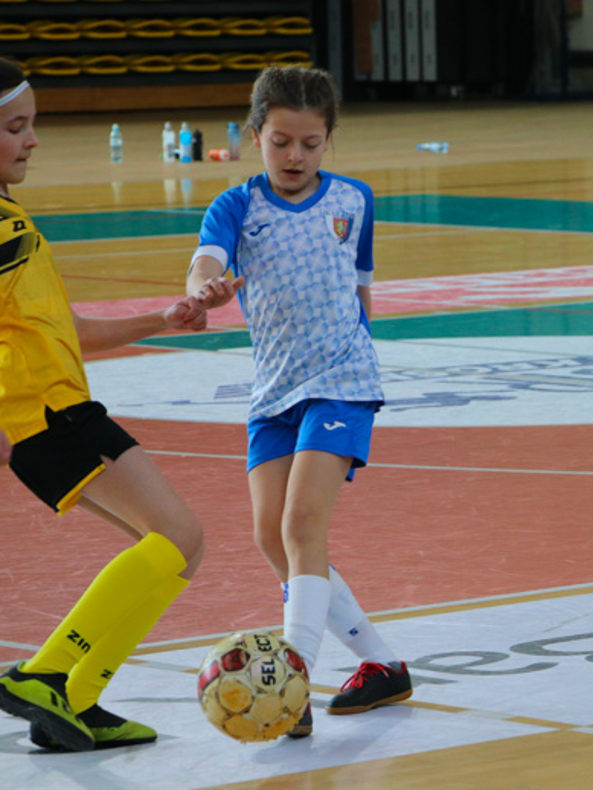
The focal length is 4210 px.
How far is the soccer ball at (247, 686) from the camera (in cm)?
932.8
